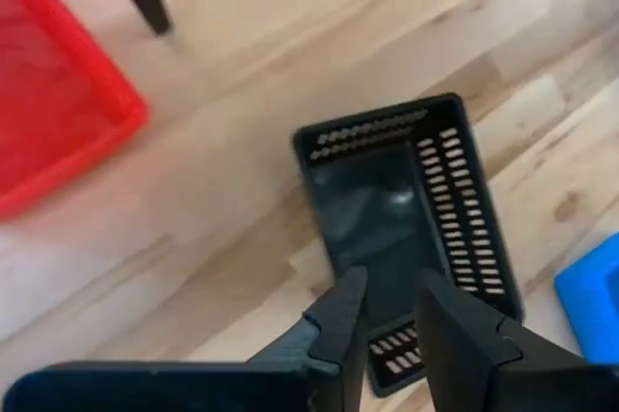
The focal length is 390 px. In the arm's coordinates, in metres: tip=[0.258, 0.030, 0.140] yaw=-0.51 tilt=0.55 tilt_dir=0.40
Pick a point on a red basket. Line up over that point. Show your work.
Red basket: pixel (60, 105)
Where the gripper would land: (294, 264)
Error right in the picture ≈ -0.135 m
Error up in the picture ≈ 0.092 m
Picture right, in the arm's axes = (cos(yaw), sin(yaw)) = (cos(-0.51), sin(-0.51)) = (0.873, -0.488)
Picture up, in the arm's axes = (-sin(yaw), cos(yaw)) = (0.488, 0.873)
Move = error right × picture right + error up × picture up = -0.135 × (0.873, -0.488) + 0.092 × (0.488, 0.873) = (-0.073, 0.146) m
Goal = tip + move = (0.258, 0.030) + (-0.073, 0.146) = (0.185, 0.176) m
Length of the move = √((-0.073)² + 0.146²) = 0.163 m
Lined up before the move (within 0.02 m)? 0.163 ≥ 0.02, so no
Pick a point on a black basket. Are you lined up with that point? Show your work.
Black basket: pixel (389, 157)
Where the gripper would land: (294, 264)
Error right in the picture ≈ 0.069 m
Error up in the picture ≈ 0.078 m
Picture right, in the arm's axes = (cos(yaw), sin(yaw)) = (cos(-0.51), sin(-0.51)) = (0.873, -0.488)
Picture up, in the arm's axes = (-sin(yaw), cos(yaw)) = (0.488, 0.873)
Move = error right × picture right + error up × picture up = 0.069 × (0.873, -0.488) + 0.078 × (0.488, 0.873) = (0.098, 0.034) m
Goal = tip + move = (0.258, 0.030) + (0.098, 0.034) = (0.356, 0.064) m
Length of the move = √(0.098² + 0.034²) = 0.104 m
Lined up (within 0.02 m)? 0.104 ≥ 0.02, so no
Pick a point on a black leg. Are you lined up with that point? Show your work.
Black leg: pixel (158, 24)
Where the gripper would land: (294, 264)
Error right in the picture ≈ -0.086 m
Error up in the picture ≈ 0.147 m
Picture right, in the arm's axes = (cos(yaw), sin(yaw)) = (cos(-0.51), sin(-0.51)) = (0.873, -0.488)
Picture up, in the arm's axes = (-sin(yaw), cos(yaw)) = (0.488, 0.873)
Move = error right × picture right + error up × picture up = -0.086 × (0.873, -0.488) + 0.147 × (0.488, 0.873) = (-0.003, 0.170) m
Goal = tip + move = (0.258, 0.030) + (-0.003, 0.170) = (0.255, 0.200) m
Length of the move = √((-0.003)² + 0.170²) = 0.170 m
Lined up (within 0.02 m)? 0.170 ≥ 0.02, so no
